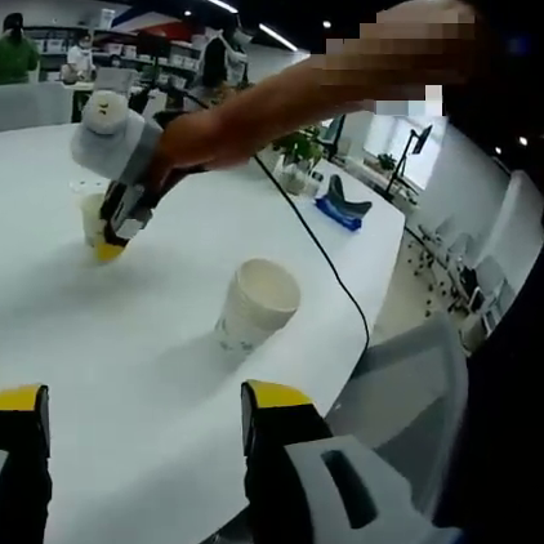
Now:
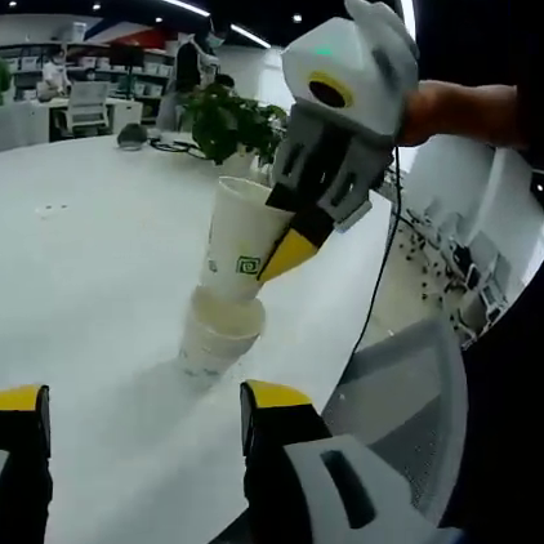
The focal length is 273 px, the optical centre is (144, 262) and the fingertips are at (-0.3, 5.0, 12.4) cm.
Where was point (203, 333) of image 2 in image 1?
[245, 301]
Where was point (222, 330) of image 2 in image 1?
[264, 300]
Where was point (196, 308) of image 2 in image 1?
[240, 276]
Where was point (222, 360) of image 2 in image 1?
[261, 331]
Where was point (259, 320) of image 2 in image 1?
[297, 297]
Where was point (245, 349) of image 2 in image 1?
[282, 324]
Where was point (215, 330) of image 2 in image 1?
[258, 299]
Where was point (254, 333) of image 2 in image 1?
[292, 308]
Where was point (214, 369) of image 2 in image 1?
[251, 342]
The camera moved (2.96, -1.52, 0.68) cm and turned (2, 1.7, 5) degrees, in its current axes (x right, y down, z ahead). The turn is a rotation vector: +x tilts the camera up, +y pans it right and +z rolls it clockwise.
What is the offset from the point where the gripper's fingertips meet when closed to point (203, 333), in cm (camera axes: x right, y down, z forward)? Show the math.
Match in image 1: (245, 301)
Lens distortion: too large to triangulate
Depth by eye ≈ 23.8 cm
Right of the camera ≈ 5.3 cm
Down from the camera ≈ 6.4 cm
Offset = (right, down, depth) − fingertips = (5.3, 6.4, 23.8) − (-0.3, 5.0, 12.4) = (5.6, 1.4, 11.4) cm
Would the fingertips close on that exact spot? no
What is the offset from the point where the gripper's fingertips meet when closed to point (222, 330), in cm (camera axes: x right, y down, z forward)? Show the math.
Match in image 1: (264, 300)
Lens distortion: too large to triangulate
Depth by eye ≈ 22.9 cm
Right of the camera ≈ 6.9 cm
Down from the camera ≈ 6.0 cm
Offset = (right, down, depth) − fingertips = (6.9, 6.0, 22.9) − (-0.3, 5.0, 12.4) = (7.2, 1.0, 10.5) cm
Would the fingertips close on that exact spot? no
